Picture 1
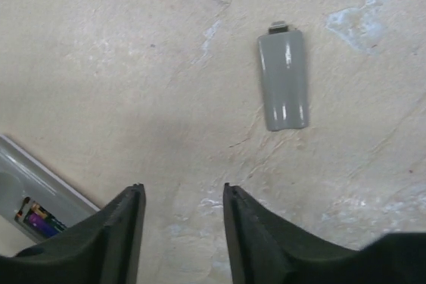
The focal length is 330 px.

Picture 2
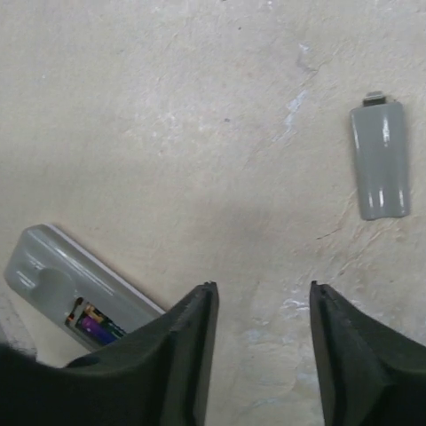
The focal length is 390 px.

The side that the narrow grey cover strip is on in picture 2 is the right.
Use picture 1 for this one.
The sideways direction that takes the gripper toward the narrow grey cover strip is right.
